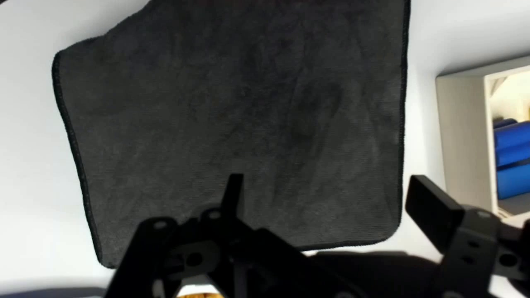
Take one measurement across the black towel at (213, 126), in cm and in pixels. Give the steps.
Real span ≈ 31.9 cm
Opposite edges: (69, 140), (403, 109)
Span in the image = √((403 − 69)² + (140 − 109)²) = 335 px
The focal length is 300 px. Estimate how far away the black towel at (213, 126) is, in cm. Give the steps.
Depth = focal length × real span ÷ span in the image = 300 × 31.9 ÷ 335 = 28.6 cm
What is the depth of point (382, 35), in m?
0.285
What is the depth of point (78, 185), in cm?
29.0
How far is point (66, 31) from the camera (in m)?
0.260
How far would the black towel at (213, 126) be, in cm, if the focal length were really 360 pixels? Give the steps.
Depth = focal length × real span ÷ span in the image = 360 × 31.9 ÷ 335 = 34.3 cm
